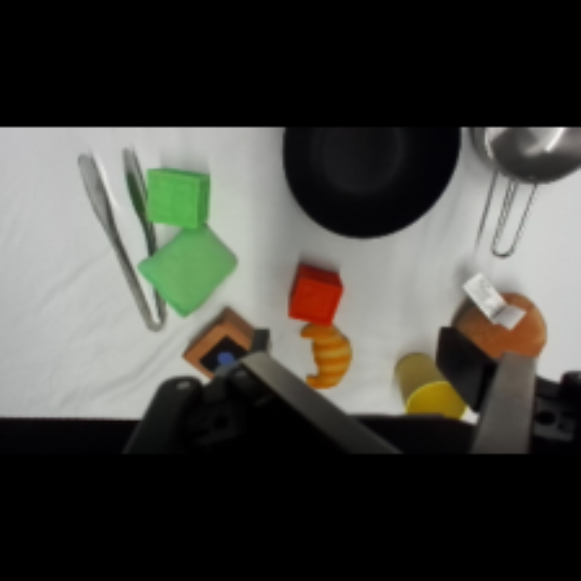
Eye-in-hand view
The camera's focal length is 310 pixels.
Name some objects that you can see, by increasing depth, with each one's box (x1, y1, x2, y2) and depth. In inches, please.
green block: [148, 169, 210, 228], 13.7 in
metal strainer: [472, 127, 581, 259], 14.4 in
green cloth: [137, 226, 236, 316], 15.0 in
metal tongs: [78, 150, 166, 332], 15.1 in
black bowl: [283, 127, 462, 239], 15.1 in
white paper tag: [464, 275, 527, 329], 15.3 in
red block: [290, 265, 345, 327], 15.4 in
brown round object: [456, 293, 547, 361], 15.5 in
orange wooden block: [184, 309, 254, 379], 16.8 in
toy croissant: [301, 324, 353, 389], 17.7 in
yellow cup: [394, 353, 467, 420], 18.9 in

